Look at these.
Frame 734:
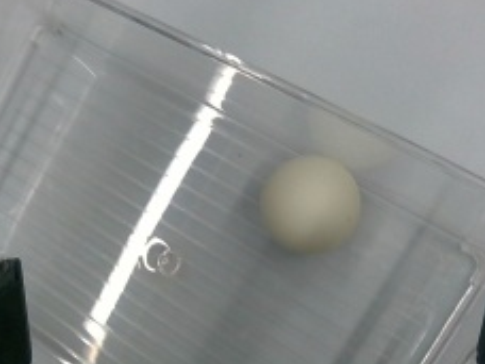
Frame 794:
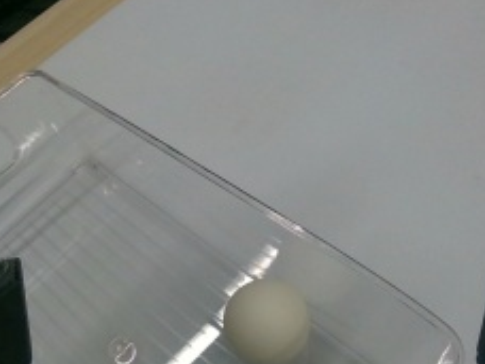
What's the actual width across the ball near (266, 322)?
41 mm.
